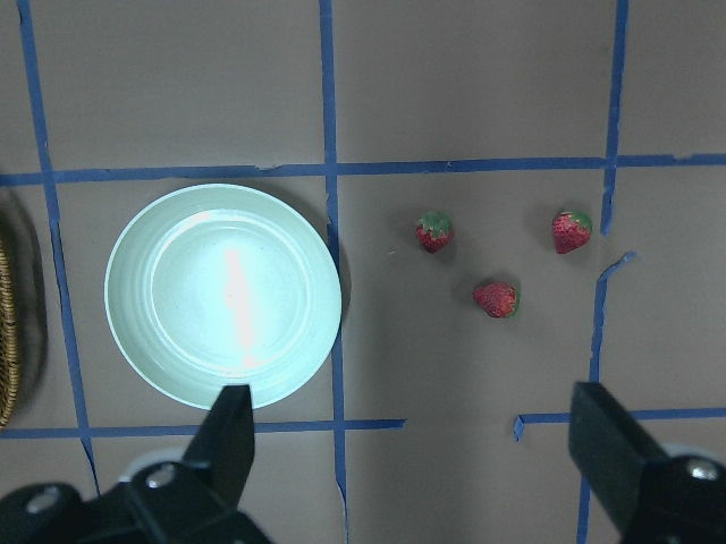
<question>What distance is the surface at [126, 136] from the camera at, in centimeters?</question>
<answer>Around 42.9 cm</answer>
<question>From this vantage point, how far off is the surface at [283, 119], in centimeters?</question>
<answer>Around 42.8 cm</answer>
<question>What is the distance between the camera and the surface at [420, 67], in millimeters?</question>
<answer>Around 421 mm</answer>
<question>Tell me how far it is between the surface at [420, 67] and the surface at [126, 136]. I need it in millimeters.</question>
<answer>Around 243 mm</answer>
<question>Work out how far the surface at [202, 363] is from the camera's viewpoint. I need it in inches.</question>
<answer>Around 18.2 in</answer>
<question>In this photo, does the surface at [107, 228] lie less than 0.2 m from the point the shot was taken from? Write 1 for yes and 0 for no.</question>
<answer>0</answer>
